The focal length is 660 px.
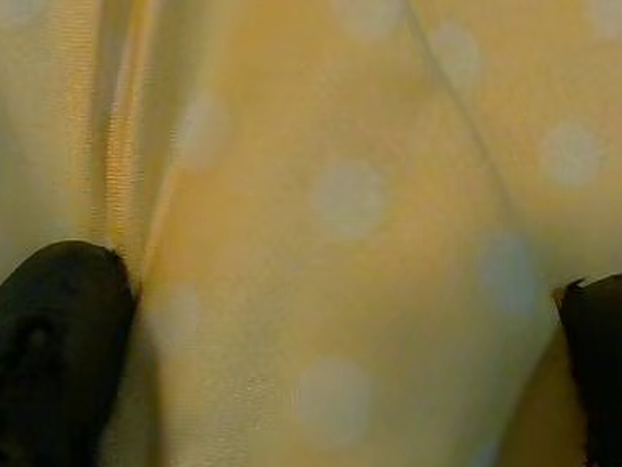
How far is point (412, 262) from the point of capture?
0.280ft

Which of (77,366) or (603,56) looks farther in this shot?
(603,56)

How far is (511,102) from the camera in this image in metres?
0.099

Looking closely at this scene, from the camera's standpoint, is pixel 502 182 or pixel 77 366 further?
pixel 502 182

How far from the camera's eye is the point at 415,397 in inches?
3.27

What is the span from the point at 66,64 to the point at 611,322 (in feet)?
0.265

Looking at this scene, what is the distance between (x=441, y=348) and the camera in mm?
84

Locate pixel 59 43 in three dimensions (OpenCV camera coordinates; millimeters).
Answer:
(-35, -26, 92)

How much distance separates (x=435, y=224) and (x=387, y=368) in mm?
19

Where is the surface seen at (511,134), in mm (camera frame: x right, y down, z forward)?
(29, -14, 98)

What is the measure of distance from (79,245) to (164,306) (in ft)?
0.046

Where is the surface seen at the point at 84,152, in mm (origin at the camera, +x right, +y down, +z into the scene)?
(-32, -11, 92)

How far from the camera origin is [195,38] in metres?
0.092

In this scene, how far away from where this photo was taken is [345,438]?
81mm

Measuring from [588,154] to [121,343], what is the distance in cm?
7.3

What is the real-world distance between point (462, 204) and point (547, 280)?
1.9 centimetres

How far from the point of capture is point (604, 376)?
84mm

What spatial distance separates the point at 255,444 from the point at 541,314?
42 millimetres

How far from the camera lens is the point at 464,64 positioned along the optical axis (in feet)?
0.324

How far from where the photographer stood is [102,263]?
0.286 ft
